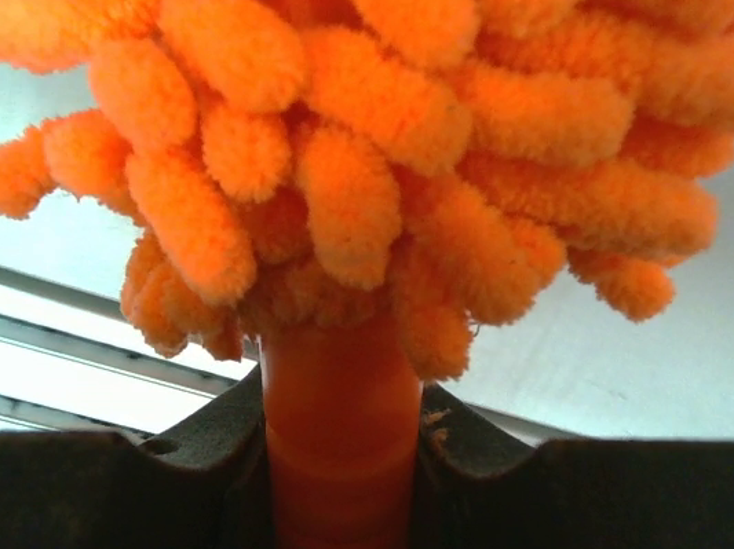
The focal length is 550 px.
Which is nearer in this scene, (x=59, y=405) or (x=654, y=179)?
(x=654, y=179)

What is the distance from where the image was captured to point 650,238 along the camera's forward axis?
0.204 feet

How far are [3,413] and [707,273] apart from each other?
0.788 feet

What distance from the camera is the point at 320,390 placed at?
7.6cm

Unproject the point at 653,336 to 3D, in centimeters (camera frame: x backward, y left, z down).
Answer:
(-19.2, -10.0, 2.2)

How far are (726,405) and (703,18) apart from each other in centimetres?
19.8

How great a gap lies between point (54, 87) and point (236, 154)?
4.59 inches

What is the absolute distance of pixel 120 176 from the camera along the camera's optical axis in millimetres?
63

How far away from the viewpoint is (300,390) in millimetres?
77

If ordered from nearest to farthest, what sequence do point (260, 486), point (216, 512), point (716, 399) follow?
point (216, 512)
point (260, 486)
point (716, 399)

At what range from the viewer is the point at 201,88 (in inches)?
2.25

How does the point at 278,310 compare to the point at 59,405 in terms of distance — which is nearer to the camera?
the point at 278,310

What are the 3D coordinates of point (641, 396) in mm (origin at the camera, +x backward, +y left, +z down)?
(-201, -100, 45)

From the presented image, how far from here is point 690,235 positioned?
0.203 ft

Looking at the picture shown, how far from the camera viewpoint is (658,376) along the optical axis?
198 mm

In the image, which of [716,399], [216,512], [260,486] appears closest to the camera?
[216,512]

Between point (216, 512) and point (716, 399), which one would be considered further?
point (716, 399)

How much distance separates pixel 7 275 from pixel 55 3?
0.435 ft

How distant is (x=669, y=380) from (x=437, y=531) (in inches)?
6.63

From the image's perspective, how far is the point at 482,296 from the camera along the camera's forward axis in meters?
0.061

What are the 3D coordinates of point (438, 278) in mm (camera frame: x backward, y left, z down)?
(-63, -8, 1)

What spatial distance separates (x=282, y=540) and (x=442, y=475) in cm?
3.5

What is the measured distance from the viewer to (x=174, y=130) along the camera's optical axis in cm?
5.7
